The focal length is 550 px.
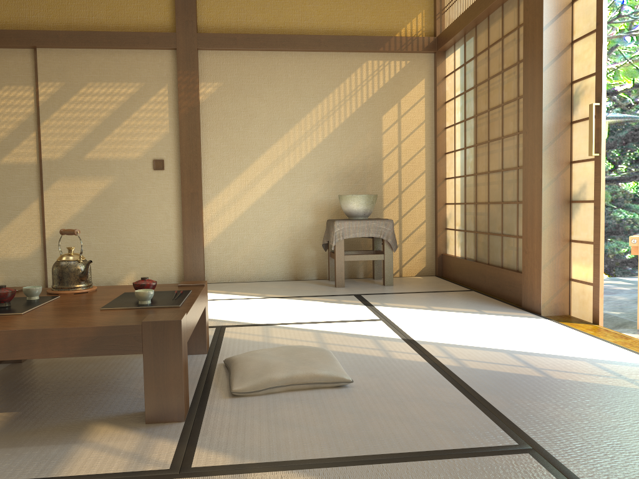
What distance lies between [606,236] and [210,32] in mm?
7033

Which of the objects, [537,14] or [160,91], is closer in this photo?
[537,14]

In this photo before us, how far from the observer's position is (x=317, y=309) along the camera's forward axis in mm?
3864

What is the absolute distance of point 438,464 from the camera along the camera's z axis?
1.53 m

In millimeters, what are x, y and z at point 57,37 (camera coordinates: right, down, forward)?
(-2384, -1839, 5040)

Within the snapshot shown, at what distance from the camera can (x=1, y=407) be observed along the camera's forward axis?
2045 millimetres

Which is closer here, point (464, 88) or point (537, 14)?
point (537, 14)

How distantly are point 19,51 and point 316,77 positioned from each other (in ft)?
9.02

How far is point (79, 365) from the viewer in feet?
8.48

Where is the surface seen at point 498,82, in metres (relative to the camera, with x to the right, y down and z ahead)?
(1.39, -1.22, 4.29)

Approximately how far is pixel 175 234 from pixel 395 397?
12.2 feet

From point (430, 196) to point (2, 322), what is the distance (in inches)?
171

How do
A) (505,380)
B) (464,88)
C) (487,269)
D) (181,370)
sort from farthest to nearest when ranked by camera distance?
(464,88), (487,269), (505,380), (181,370)

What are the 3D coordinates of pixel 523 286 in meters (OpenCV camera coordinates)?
(1.39, 0.32, 3.77)

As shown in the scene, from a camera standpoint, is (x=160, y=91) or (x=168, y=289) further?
(x=160, y=91)

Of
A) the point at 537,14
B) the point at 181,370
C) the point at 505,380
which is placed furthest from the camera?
the point at 537,14

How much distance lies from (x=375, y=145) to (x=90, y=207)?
281 cm

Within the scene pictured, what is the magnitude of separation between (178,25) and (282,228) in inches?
83.9

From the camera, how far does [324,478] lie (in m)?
1.47

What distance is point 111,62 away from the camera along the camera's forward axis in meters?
5.18

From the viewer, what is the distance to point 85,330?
182cm

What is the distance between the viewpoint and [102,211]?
5.25 metres

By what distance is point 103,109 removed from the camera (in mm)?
5191
